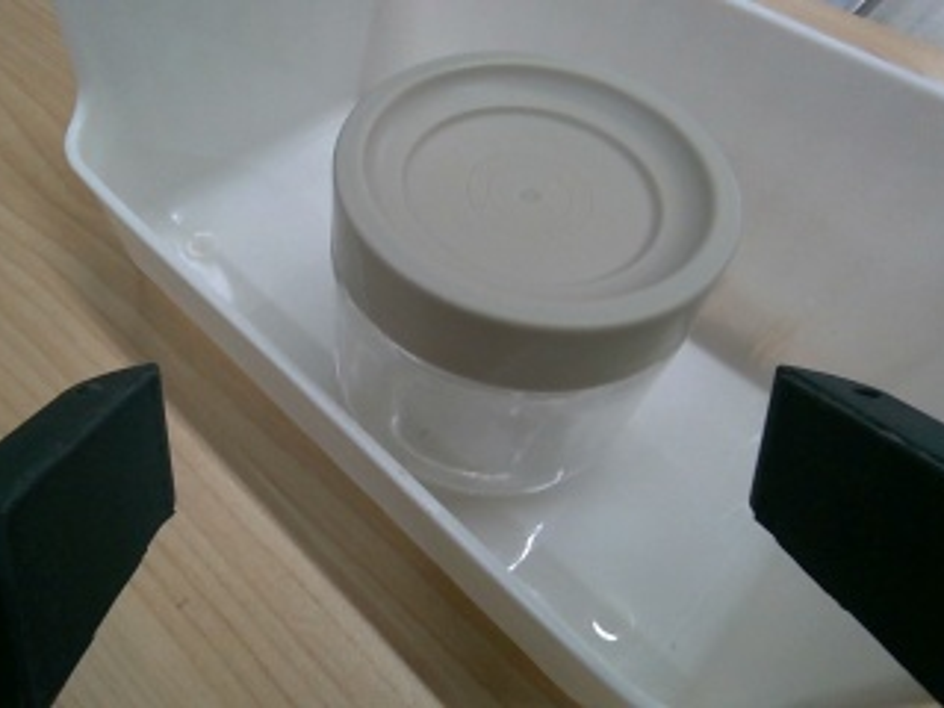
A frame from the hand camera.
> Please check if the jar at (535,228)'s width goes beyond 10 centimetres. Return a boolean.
false
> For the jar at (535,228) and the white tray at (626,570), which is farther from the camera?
I think the white tray.
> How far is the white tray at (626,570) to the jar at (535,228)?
Just about 10.3 centimetres.
